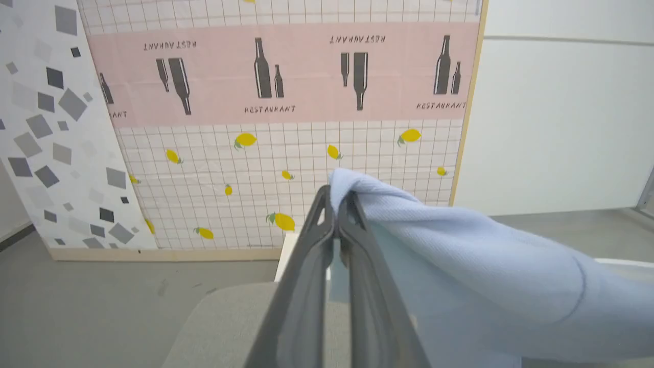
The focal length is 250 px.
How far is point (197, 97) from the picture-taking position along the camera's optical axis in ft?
2.726

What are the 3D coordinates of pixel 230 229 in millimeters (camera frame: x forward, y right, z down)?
(1046, -404, 233)

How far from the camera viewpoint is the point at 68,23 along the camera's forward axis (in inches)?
28.64

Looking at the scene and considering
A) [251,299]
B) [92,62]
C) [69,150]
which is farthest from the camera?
[69,150]

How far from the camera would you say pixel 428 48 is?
78.9 centimetres

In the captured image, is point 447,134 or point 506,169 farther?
point 506,169

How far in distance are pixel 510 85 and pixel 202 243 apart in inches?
57.69

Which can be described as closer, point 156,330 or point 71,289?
point 156,330

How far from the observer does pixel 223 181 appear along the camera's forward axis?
3.142 feet

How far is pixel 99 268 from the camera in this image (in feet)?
3.575

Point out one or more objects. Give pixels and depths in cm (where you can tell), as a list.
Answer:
- white wall (562,128): 108.5 cm
- pink bottle-print band (286,72)
- shirt (485,266)

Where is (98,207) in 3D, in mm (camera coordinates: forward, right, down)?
(991, -934, 139)

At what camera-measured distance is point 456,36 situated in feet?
2.543

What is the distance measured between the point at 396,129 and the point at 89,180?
1.195 meters

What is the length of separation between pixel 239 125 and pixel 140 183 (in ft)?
1.565

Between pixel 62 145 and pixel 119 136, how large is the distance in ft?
0.793

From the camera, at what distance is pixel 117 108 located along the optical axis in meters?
0.837

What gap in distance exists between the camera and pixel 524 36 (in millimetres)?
898
